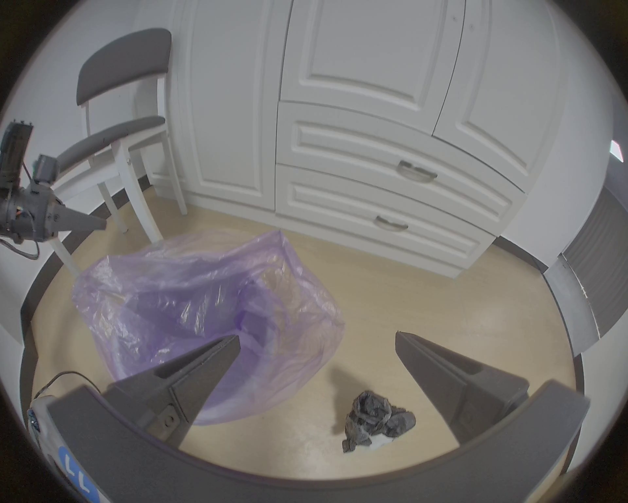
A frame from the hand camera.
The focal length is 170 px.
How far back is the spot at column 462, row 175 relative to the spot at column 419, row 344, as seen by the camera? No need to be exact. 27 centimetres
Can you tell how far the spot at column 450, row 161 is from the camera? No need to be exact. 34 centimetres
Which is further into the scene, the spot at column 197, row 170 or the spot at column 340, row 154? The spot at column 197, row 170
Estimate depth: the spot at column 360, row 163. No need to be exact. 42 centimetres
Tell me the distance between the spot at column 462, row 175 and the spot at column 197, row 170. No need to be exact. 90 centimetres
